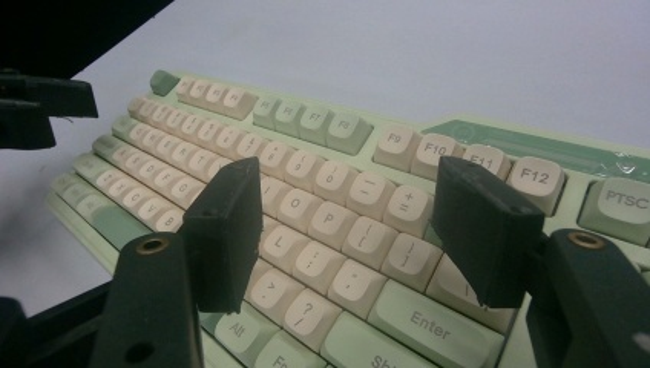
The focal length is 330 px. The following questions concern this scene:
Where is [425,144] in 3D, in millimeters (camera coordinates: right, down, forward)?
(43, -17, 142)

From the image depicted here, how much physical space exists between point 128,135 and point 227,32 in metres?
0.190

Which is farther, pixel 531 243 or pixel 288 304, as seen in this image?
pixel 288 304

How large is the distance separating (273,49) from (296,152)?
0.188 m

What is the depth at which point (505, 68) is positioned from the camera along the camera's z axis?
0.693ft

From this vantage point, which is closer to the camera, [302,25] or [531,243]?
[531,243]

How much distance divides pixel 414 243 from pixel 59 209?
233 mm

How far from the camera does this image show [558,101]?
18.3 cm

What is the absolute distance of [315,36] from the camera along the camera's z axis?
1.011ft

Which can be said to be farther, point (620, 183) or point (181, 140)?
point (181, 140)

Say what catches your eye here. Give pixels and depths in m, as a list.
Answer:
- keyboard (307, 121): 0.176 m

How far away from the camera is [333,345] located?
114mm

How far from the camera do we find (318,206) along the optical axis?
151 mm

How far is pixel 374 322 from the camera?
0.383ft

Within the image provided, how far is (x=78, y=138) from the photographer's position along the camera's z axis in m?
0.320

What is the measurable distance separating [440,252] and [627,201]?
6.0 centimetres

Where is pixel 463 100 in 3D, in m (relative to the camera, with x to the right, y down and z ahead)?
(0.086, -0.052, 0.205)

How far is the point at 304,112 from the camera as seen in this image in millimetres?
184
